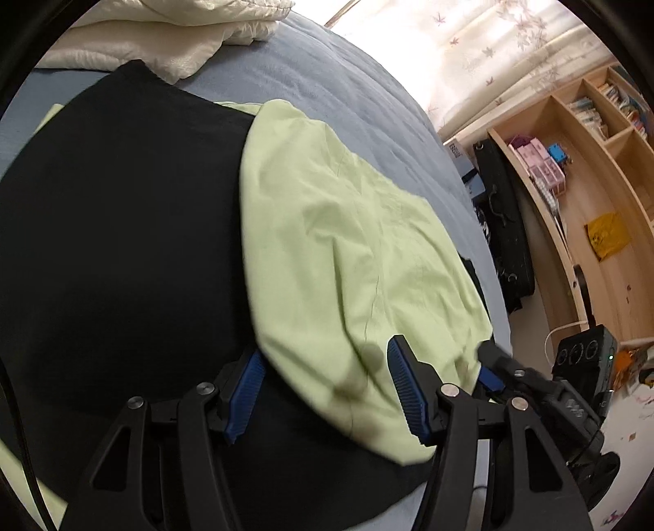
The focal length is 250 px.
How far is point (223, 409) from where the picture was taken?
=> 2.8 in
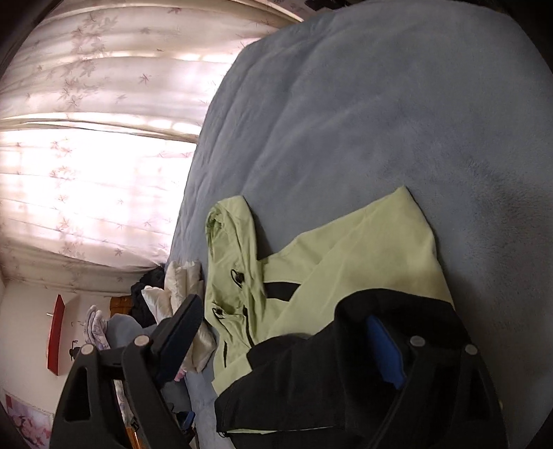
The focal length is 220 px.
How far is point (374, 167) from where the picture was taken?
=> 7.0 in
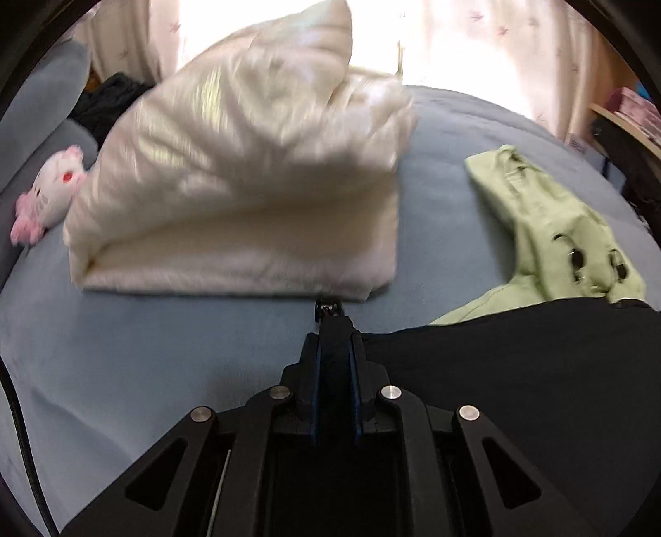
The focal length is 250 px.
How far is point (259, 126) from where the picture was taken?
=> 3.0 in
